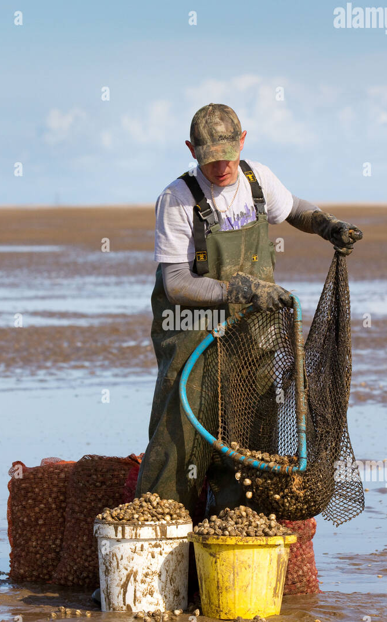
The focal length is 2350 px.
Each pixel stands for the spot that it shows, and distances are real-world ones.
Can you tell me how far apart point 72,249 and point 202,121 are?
197ft

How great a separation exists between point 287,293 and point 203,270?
532mm

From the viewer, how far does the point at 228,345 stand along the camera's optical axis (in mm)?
11007

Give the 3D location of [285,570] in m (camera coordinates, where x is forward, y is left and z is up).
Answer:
(10.75, -0.42, -1.19)

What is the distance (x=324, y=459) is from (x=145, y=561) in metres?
0.95

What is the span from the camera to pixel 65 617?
1099 cm

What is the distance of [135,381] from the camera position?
84.6 ft

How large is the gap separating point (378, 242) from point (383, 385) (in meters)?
48.9

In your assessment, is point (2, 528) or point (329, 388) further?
point (2, 528)

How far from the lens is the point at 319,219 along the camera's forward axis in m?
11.3

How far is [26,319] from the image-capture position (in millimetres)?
35721

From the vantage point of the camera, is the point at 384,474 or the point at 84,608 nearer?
the point at 84,608

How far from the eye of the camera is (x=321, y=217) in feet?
37.1

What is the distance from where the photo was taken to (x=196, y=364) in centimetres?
1108

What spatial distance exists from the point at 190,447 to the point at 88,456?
5.01 feet

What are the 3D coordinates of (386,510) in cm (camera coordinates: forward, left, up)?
(1506, -124, -128)

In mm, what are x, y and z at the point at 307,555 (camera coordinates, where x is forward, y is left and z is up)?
(11685, -569, -1217)

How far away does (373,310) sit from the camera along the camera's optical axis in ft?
125

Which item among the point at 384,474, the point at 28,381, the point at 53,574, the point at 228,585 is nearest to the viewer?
the point at 228,585

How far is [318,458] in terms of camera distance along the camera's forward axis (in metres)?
10.7

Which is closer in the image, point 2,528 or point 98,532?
point 98,532

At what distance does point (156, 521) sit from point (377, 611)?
114 cm

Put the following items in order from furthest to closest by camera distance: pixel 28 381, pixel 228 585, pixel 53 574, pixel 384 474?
pixel 28 381, pixel 384 474, pixel 53 574, pixel 228 585
